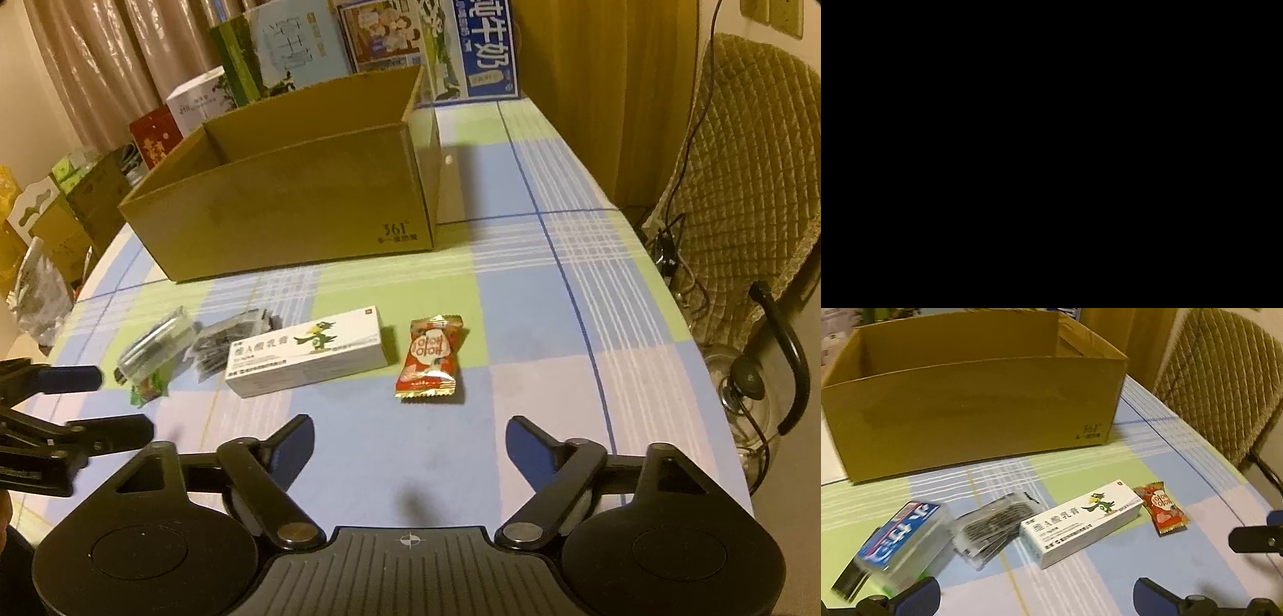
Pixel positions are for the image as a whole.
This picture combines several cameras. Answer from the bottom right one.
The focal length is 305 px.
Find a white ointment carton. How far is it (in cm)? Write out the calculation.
Pixel: (1080, 523)
Edge pixels: (1071, 500), (1093, 543)
Size in pixels = √((1093 − 1071)² + (543 − 500)²) = 48 px
Actual size ≈ 4.6 cm
Distance from the camera = focal length × actual size ÷ size in pixels = 305 × 4.6 ÷ 48 = 29.2 cm
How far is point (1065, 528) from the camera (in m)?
0.26
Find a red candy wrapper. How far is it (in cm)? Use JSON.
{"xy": [1161, 506], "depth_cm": 30.8}
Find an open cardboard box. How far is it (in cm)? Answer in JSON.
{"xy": [972, 403], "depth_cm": 28.4}
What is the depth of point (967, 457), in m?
0.34
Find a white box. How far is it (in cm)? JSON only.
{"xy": [829, 326], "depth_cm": 38.2}
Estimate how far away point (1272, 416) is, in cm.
63.3
